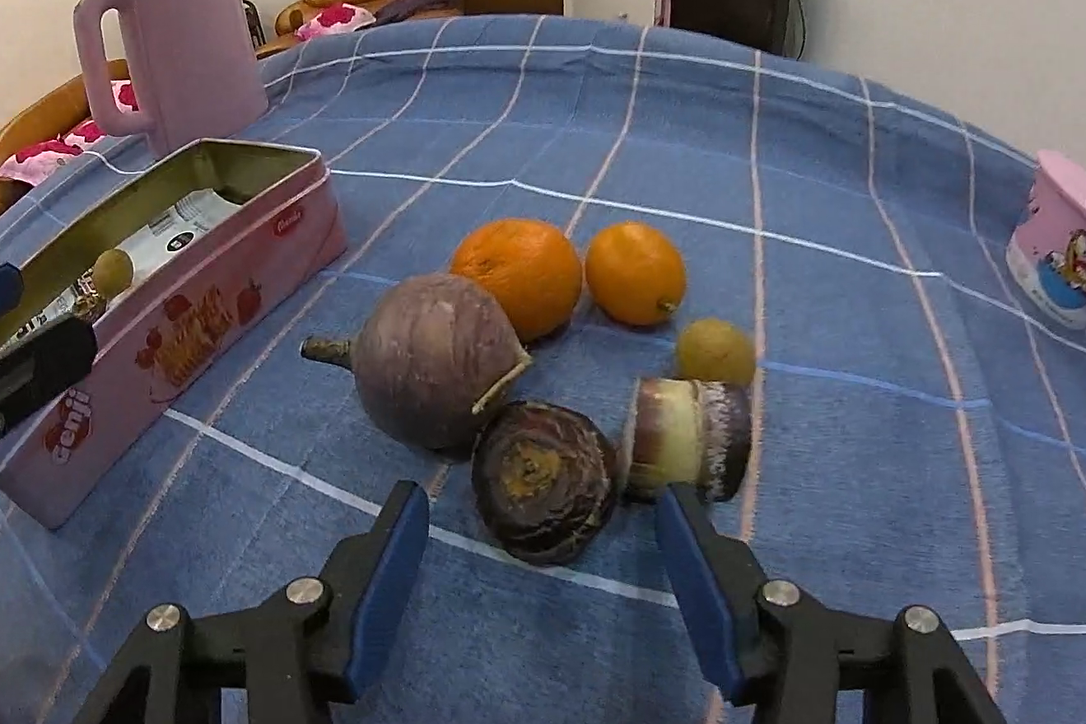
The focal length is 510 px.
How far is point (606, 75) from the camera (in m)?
0.33
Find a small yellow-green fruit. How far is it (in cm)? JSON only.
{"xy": [114, 272], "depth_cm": 19.7}
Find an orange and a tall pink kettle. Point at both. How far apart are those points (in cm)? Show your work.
Orange: pixel (521, 260), depth ≈ 16.1 cm
Tall pink kettle: pixel (187, 41), depth ≈ 30.3 cm
Offset in the image plane ≈ 40.2 cm
Depth offset = 30.3 - 16.1 = 14.2 cm
Straight-line distance = sqrt(offset in the image plane^2 + depth offset^2) = sqrt(40.2^2 + 14.2^2) = 42.6 cm
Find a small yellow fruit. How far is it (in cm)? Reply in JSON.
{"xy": [713, 349], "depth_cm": 14.8}
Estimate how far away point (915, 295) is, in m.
0.19
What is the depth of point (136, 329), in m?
0.14
